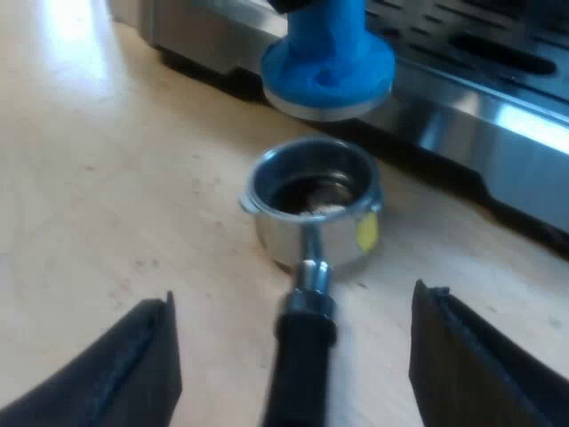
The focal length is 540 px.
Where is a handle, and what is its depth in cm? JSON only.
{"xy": [305, 334], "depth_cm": 20.3}
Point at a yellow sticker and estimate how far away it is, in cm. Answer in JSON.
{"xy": [368, 229], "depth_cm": 22.9}
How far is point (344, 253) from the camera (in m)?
0.232
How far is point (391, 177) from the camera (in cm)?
29.6
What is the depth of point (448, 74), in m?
0.263
